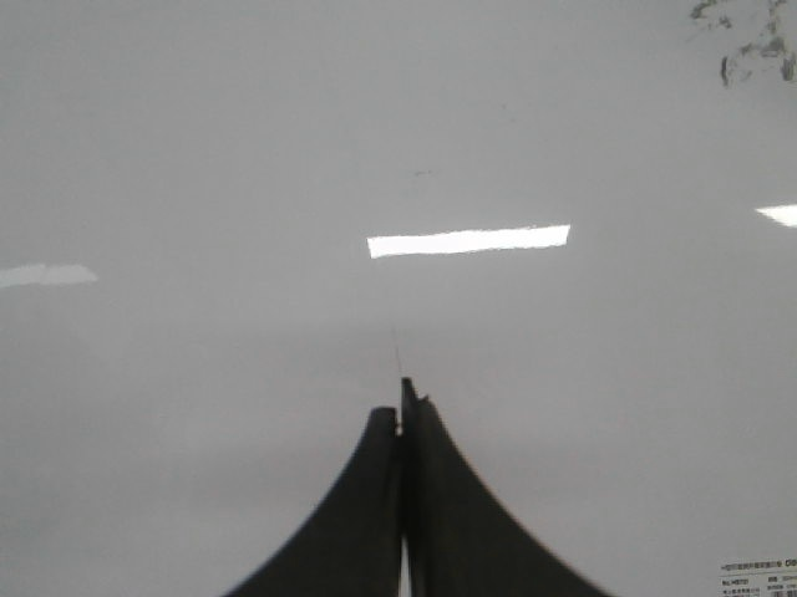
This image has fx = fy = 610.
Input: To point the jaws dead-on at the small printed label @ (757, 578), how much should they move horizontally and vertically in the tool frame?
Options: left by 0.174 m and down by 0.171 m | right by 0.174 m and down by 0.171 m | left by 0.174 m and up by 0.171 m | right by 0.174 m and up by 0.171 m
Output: right by 0.174 m and down by 0.171 m
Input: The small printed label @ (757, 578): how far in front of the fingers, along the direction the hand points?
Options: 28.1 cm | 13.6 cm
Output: 13.6 cm
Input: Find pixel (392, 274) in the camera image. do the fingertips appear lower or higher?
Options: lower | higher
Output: lower
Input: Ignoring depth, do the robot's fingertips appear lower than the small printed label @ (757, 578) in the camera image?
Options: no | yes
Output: no
